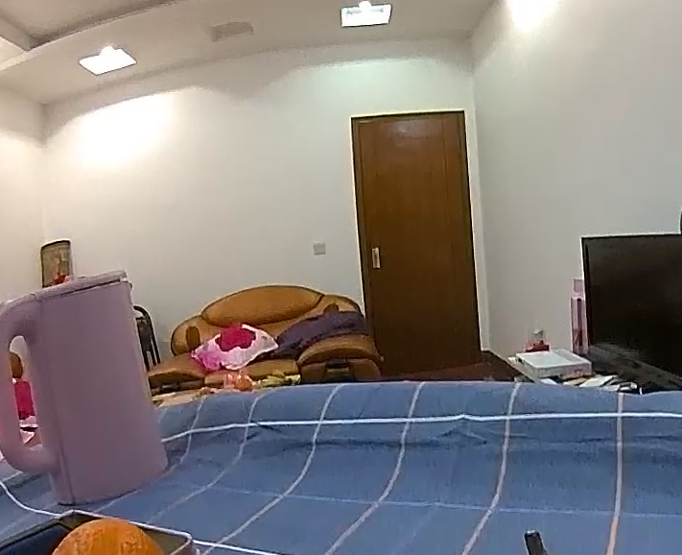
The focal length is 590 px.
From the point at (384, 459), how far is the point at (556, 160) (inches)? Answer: They're about 106.9 inches apart.
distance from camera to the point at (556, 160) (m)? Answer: Estimated at 2.862 metres.
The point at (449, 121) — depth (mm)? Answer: Looks like 4632 millimetres.
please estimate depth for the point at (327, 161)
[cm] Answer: 461.1 centimetres from the camera.
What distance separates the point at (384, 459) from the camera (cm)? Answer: It's roughly 47.2 centimetres from the lens.
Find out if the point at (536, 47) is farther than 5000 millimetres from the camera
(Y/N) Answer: N.
